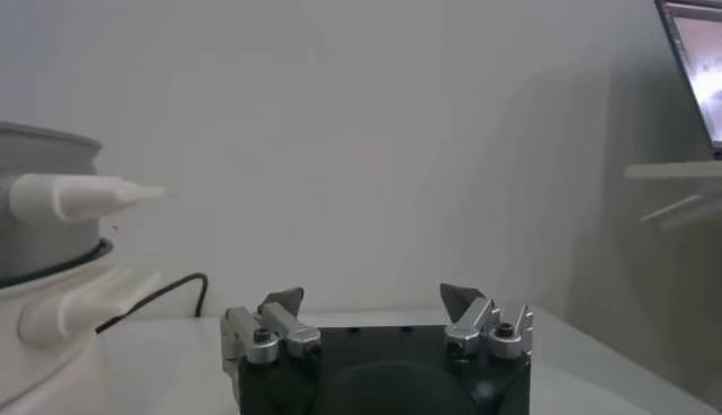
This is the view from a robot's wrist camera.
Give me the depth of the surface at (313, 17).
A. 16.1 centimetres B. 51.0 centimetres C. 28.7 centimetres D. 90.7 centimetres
B
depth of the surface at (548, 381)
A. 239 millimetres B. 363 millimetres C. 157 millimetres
B
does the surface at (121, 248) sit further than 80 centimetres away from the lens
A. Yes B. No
B
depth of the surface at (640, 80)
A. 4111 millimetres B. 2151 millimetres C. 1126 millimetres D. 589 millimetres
D
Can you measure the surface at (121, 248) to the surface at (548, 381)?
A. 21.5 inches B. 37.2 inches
A
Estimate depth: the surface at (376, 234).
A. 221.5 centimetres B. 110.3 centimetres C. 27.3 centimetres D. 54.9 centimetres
D
